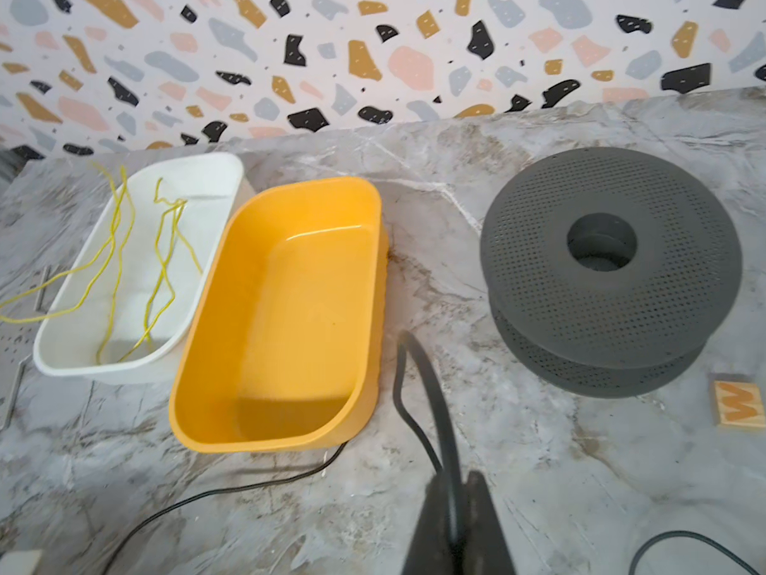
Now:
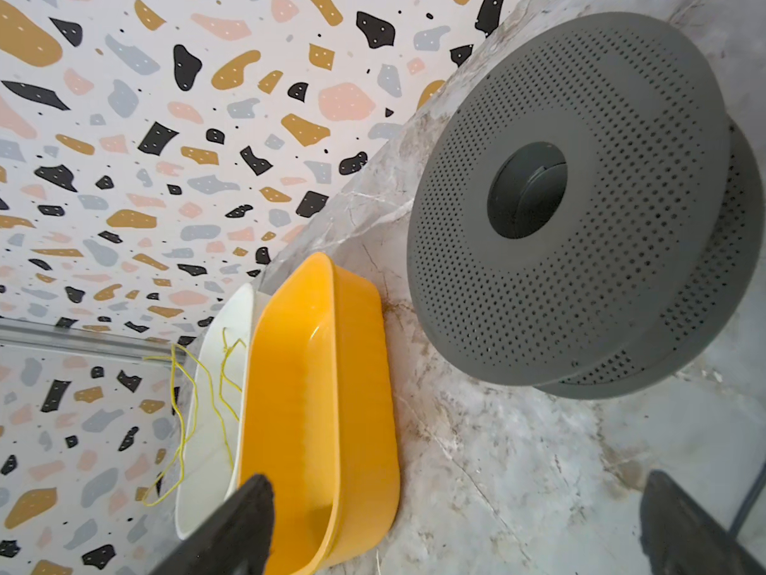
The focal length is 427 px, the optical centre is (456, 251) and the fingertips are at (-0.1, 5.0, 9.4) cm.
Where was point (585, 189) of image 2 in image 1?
[648, 265]
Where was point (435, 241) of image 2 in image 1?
[516, 234]
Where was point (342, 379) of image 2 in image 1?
[375, 296]
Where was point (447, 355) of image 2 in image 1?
[512, 320]
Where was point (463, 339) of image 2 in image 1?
[530, 314]
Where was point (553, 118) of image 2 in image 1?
[635, 209]
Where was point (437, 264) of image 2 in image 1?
[516, 252]
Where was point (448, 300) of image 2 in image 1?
[521, 282]
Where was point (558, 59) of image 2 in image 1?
[646, 176]
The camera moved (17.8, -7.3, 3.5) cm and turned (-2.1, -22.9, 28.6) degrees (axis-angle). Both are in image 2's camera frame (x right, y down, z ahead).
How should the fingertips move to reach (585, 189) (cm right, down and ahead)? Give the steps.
In image 1: (648, 265)
Lens distortion: small
Without the rotation = (648, 265) rotated by (2.1, 22.9, -28.6) degrees = (878, 75)
Parallax in x = 878 - 585 = 293 px
Pixels from centre = 878 - 456 = 422 px
Depth = (focal length * move right - pixels from centre * move ahead) / parallax = (427 * 17.8 - 422 * 3.5) / 293 = (7600.6 - 1477) / 293 = 6123.6 / 293 = 20.9 cm
Right of the camera = (x - centre x) * depth / focal length = (585 - 456) * 20.9 / 427 = 6.3 cm
Down from the camera = (y - centre y) * depth / focal length = (189 - 251) * 20.9 / 427 = -3.0 cm
From the fingertips = (right, down, depth) - fingertips = (6.3, -3.0, 20.9) - (-0.1, 5.0, 9.4) = (6.4, -8.0, 11.5) cm
Between the fingers? no
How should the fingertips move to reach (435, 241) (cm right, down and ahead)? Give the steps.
In image 1: (516, 234)
Lens distortion: small
Without the rotation = (516, 234) rotated by (2.1, 22.9, -28.6) degrees = (681, 138)
Parallax in x = 681 - 435 = 246 px
Pixels from centre = 681 - 456 = 225 px
Depth = (focal length * move right - pixels from centre * move ahead) / parallax = (427 * 17.8 - 225 * 3.5) / 246 = (7600.6 - 787.5) / 246 = 6813.1 / 246 = 27.7 cm
Right of the camera = (x - centre x) * depth / focal length = (435 - 456) * 27.7 / 427 = -1.4 cm
Down from the camera = (y - centre y) * depth / focal length = (241 - 251) * 27.7 / 427 = -0.6 cm
From the fingertips = (right, down, depth) - fingertips = (-1.4, -0.6, 27.7) - (-0.1, 5.0, 9.4) = (-1.3, -5.6, 18.3) cm
Between the fingers? no
